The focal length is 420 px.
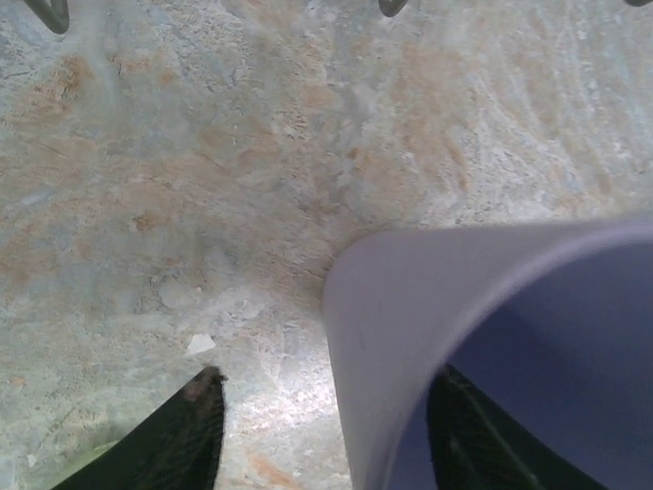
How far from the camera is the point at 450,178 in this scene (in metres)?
0.197

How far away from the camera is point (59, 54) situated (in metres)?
0.158

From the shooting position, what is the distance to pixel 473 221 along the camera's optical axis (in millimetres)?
201

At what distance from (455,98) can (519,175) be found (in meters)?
0.049

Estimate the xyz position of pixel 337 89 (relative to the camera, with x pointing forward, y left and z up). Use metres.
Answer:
(0.183, -0.005, 0.068)

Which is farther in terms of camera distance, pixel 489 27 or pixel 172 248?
pixel 489 27

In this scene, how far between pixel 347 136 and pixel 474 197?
67 mm

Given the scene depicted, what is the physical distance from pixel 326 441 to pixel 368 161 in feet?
0.418

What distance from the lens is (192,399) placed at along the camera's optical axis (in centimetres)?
7.5

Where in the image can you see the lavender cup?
(494, 349)

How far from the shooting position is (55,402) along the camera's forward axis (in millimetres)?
164

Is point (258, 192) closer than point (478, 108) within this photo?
Yes

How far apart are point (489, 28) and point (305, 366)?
0.179 meters

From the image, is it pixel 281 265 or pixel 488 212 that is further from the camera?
pixel 488 212

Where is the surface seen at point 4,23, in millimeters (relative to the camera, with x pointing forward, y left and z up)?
(154, 120, 83)

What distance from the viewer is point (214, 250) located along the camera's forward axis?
17.5 centimetres

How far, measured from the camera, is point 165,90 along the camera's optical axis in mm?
168

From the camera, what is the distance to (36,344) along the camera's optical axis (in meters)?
0.162
